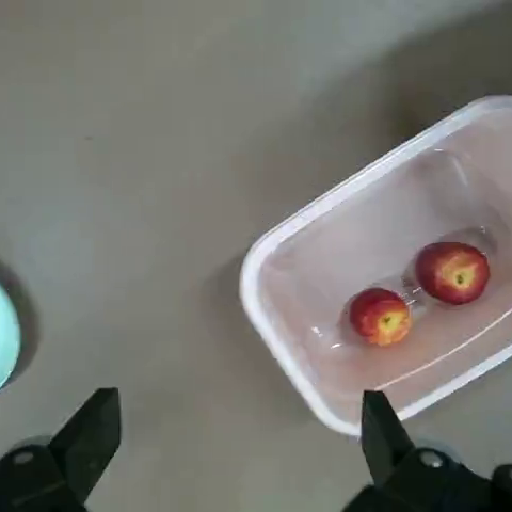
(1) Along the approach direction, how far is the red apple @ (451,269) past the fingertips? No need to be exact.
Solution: Approx. 13in.
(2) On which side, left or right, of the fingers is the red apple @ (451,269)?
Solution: Right for the red apple @ (451,269).
